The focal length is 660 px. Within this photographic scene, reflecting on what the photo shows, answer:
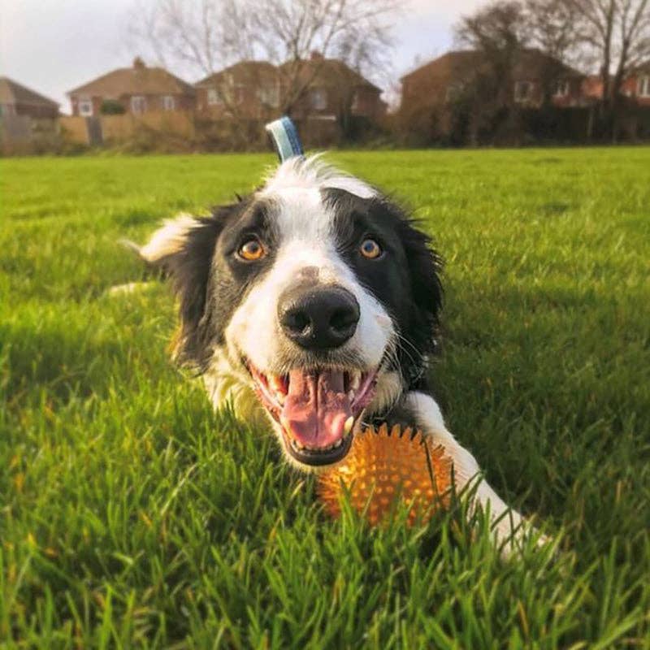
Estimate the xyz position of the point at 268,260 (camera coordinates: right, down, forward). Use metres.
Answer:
(-0.22, -0.26, 2.60)

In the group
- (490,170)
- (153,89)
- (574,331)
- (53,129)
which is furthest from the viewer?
(153,89)

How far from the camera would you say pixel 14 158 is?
27.9 m

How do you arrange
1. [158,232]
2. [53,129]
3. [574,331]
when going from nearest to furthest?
[574,331]
[158,232]
[53,129]

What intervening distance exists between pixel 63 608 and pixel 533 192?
31.2 ft

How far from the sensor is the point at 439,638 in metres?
1.42

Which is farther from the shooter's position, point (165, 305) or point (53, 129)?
point (53, 129)

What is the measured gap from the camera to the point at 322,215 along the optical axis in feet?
8.95

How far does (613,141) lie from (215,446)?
135ft

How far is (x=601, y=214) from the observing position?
749 cm

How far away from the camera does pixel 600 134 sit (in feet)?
127

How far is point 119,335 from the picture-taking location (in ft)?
11.7

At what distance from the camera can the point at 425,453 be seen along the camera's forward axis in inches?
79.2

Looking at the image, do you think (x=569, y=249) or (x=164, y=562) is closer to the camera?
(x=164, y=562)

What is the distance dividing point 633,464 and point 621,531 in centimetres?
49

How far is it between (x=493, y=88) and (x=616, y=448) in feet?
127

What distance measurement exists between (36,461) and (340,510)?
3.48 ft

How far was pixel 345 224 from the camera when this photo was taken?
2689 millimetres

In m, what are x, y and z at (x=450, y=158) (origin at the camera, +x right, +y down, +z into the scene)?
(4.15, -5.50, 21.75)

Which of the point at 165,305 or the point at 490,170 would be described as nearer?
the point at 165,305

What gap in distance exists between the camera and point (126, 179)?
15.6 meters

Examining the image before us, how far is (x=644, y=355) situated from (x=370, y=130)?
34851 millimetres

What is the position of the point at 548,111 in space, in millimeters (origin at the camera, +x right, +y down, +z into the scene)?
(13172, -12550, 38688)
